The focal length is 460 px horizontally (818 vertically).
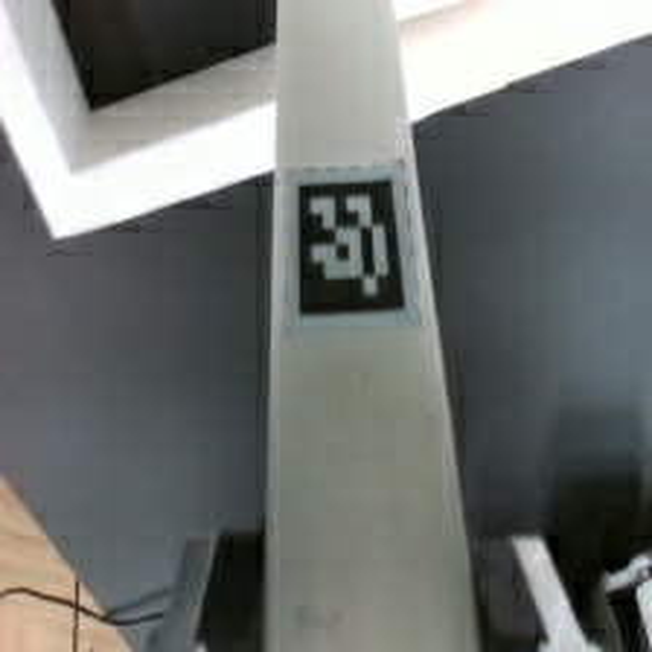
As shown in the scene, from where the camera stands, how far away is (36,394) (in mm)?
322

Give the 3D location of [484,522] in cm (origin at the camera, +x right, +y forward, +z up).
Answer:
(14.5, 43.5, -10.7)

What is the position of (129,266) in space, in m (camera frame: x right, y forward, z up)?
(-0.122, 0.280, 0.019)

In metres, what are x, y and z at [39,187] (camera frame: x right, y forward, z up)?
(-0.137, 0.216, 0.035)

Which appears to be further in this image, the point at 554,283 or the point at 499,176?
the point at 554,283

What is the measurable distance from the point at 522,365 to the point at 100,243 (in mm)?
290

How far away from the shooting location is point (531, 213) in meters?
0.283

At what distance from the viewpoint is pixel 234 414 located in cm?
34.5

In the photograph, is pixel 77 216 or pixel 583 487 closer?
pixel 77 216

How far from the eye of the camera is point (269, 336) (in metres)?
0.314

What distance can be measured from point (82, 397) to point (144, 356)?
5.2 cm

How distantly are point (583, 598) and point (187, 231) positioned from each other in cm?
48.1

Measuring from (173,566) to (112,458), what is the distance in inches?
4.11

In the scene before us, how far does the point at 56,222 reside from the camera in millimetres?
224

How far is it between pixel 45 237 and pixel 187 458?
0.460 feet

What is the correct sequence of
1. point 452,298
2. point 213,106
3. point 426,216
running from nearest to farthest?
1. point 213,106
2. point 426,216
3. point 452,298

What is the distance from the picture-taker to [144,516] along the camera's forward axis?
393 millimetres

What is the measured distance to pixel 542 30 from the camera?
20.3cm

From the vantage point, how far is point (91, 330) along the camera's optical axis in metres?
0.300

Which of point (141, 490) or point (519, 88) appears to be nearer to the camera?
point (519, 88)

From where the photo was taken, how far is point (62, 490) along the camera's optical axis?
36.9 centimetres

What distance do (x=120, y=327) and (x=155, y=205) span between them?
99mm

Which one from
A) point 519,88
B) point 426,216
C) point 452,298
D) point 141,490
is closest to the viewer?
point 519,88
